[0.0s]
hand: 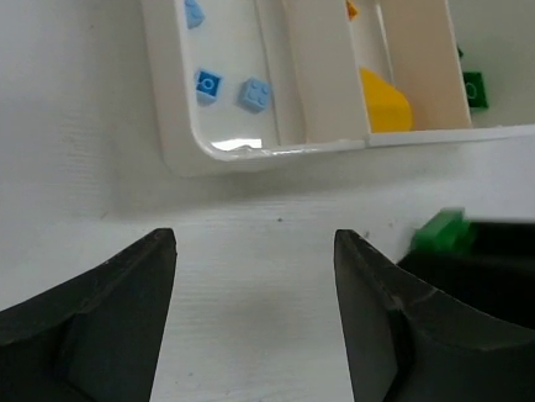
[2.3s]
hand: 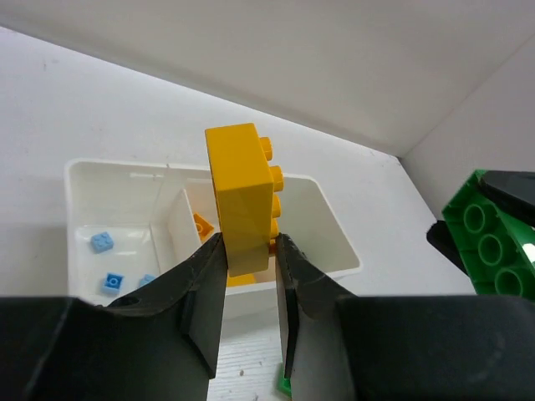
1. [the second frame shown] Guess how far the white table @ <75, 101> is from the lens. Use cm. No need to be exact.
44cm
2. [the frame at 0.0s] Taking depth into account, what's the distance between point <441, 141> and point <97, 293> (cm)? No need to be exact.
21cm
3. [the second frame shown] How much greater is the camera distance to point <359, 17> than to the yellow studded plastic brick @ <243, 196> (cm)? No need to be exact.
47cm
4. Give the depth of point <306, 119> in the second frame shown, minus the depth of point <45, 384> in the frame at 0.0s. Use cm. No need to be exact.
68cm
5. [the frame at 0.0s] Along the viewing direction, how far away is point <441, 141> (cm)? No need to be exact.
26cm
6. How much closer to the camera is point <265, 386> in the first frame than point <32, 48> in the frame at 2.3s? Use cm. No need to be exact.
17cm
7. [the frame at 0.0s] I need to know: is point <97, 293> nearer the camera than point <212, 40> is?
yep
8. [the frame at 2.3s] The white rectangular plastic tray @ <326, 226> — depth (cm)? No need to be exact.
41cm
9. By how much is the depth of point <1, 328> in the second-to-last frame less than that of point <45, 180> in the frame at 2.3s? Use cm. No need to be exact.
27cm
